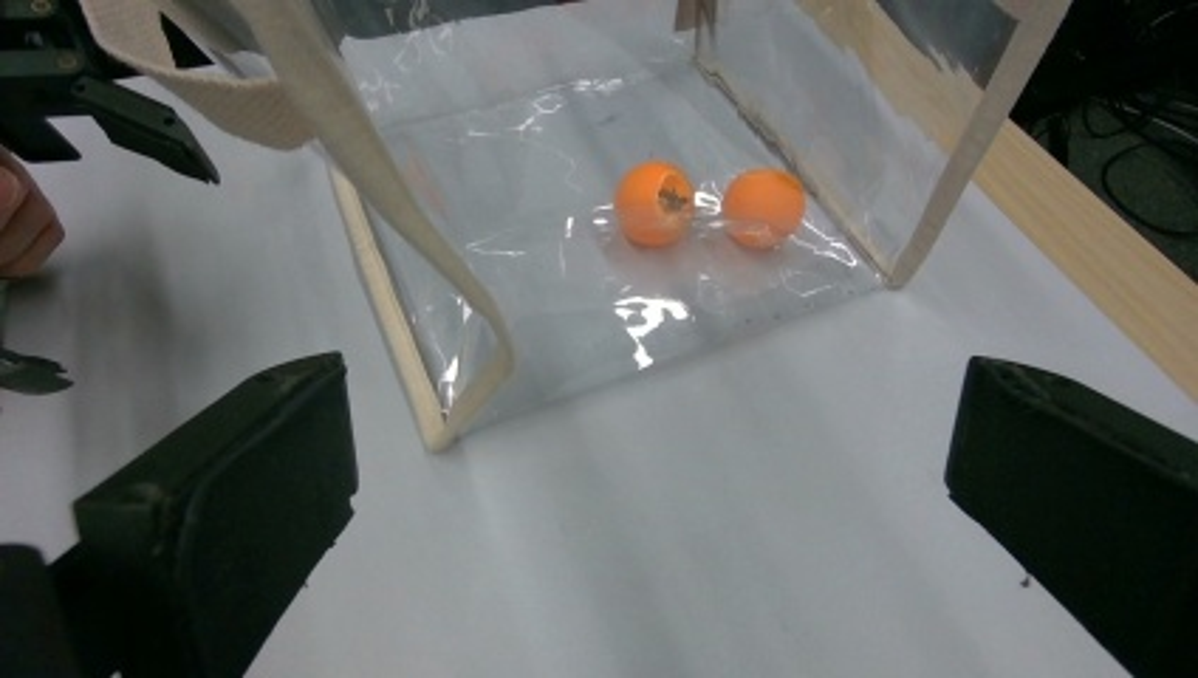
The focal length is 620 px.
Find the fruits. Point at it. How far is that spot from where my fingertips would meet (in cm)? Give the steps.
Where the fingertips would meet: pixel (646, 385), depth: about 11.2 cm
Fruits: pixel (654, 201), depth: about 29.8 cm
Forward = object depth - fingertip depth = 29.8 - 11.2 = 18.6 cm
Right of the fingertips: about 1.9 cm
Down from the fingertips: about -7.5 cm
Total distance = sqrt(forward^2 + right^2 + down^2) = sqrt(18.6^2 + 1.9^2 + (-7.5)^2) = 20.1 cm
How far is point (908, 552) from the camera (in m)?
0.24
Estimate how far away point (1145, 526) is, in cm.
6.3
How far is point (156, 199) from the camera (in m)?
0.32
